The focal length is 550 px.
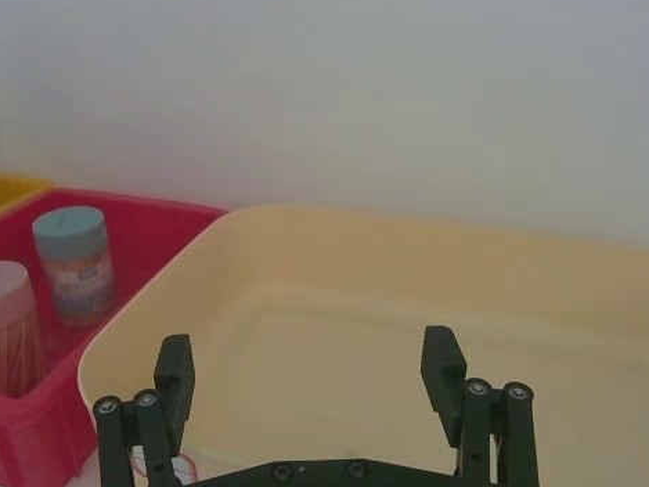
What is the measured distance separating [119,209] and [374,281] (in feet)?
0.722

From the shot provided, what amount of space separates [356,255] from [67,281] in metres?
0.210

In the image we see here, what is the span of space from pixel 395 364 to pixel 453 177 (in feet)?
0.478

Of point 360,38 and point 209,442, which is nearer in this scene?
point 209,442

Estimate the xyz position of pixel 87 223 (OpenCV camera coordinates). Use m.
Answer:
(-0.166, -0.014, 0.369)

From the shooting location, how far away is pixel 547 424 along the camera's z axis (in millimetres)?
329

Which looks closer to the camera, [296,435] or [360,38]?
[296,435]

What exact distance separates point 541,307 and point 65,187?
405mm

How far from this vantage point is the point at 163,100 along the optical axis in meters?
0.452

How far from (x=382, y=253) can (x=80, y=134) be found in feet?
0.986

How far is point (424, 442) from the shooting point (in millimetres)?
314

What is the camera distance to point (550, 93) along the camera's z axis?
1.212ft

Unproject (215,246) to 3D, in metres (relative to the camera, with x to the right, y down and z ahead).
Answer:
(-0.079, 0.002, 0.388)

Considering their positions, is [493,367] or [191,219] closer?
[493,367]

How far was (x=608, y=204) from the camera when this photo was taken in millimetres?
393

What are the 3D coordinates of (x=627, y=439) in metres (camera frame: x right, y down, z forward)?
(0.173, 0.112, 0.321)

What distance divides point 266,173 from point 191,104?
85 mm

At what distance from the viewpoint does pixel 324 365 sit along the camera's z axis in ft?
1.207

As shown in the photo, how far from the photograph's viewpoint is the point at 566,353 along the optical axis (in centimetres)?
38.5

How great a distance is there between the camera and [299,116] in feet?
1.392

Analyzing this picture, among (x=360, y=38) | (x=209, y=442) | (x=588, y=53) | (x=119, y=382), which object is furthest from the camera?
(x=360, y=38)

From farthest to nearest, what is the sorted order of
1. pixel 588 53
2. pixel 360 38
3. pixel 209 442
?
pixel 360 38
pixel 588 53
pixel 209 442

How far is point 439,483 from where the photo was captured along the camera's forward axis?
0.112 m
